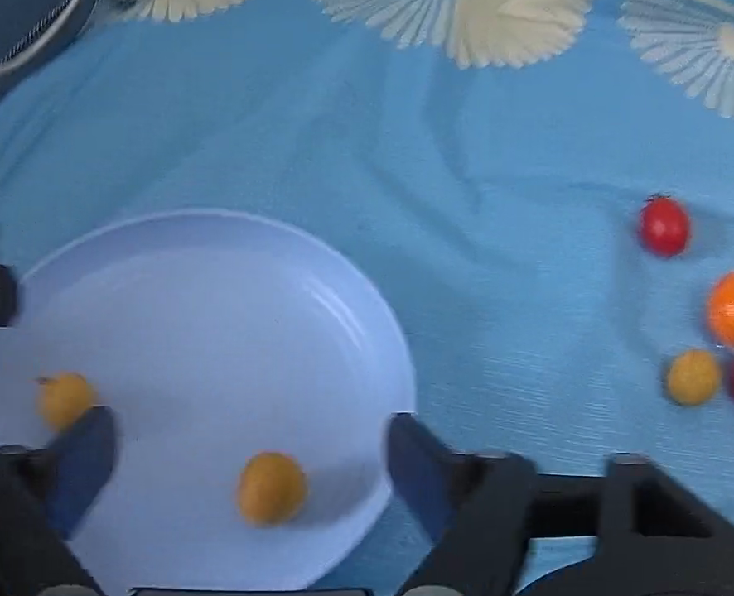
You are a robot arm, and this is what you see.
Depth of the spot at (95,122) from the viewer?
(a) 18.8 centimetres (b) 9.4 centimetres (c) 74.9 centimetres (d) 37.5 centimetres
d

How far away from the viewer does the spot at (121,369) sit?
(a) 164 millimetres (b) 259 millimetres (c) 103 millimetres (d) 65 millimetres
b

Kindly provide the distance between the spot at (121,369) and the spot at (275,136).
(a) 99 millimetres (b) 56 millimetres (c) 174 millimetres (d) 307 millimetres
c

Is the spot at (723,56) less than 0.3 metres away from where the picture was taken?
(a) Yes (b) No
b

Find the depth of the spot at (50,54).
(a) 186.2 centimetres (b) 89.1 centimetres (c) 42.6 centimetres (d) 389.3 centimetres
c

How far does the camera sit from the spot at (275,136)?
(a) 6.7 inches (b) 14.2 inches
b

